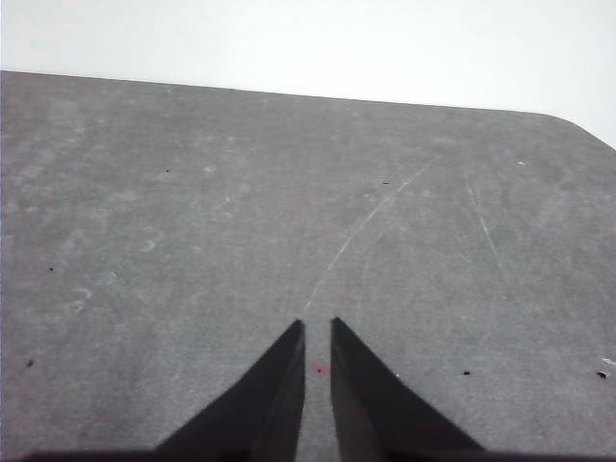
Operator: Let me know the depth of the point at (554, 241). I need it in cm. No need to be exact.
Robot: about 41 centimeters
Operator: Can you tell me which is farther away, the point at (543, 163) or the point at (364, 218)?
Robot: the point at (543, 163)
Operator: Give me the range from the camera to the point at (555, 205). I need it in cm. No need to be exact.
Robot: about 47 centimeters
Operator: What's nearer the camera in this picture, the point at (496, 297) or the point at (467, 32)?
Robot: the point at (496, 297)
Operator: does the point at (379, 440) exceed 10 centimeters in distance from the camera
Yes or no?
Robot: no
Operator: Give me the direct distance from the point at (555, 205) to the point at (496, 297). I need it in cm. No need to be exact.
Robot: about 20 centimeters
